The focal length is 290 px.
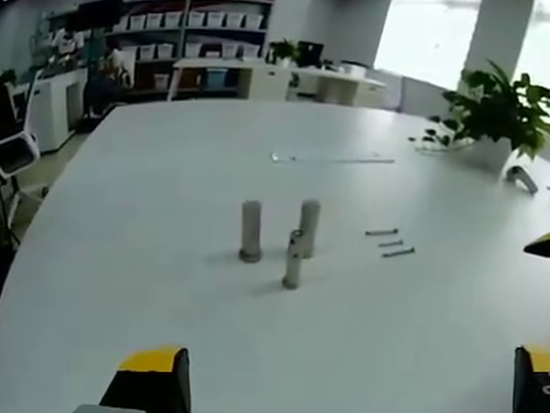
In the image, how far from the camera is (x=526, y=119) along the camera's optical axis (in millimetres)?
604

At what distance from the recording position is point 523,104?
2.003ft

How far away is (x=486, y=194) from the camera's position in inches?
21.77

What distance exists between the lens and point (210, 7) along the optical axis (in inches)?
160.98

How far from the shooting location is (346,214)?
1.350 feet

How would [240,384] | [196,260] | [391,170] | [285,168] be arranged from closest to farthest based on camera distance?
[240,384] → [196,260] → [285,168] → [391,170]

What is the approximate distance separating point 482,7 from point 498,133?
2.740m

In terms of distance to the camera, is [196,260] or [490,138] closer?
[196,260]

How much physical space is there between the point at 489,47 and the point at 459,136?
2.436 m

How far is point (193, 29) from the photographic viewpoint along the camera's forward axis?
419.7 cm

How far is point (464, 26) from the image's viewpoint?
2315mm

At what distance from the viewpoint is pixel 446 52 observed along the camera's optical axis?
2.650 meters

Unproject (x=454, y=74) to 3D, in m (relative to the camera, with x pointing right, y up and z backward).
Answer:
(1.938, 1.580, -2.588)

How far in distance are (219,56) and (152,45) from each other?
126.0 centimetres

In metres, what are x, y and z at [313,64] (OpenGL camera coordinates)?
(0.425, 1.885, -3.507)

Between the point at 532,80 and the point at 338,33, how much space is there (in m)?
4.139

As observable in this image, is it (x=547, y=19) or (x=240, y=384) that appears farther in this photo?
(x=547, y=19)

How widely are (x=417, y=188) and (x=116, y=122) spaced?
2.632 feet

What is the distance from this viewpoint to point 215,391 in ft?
0.598

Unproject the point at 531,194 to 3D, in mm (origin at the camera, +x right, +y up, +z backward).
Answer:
(765, 52, -623)

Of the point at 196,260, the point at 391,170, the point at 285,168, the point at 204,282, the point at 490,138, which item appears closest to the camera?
the point at 204,282

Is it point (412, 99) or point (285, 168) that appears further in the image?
point (412, 99)

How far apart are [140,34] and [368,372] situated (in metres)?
5.506
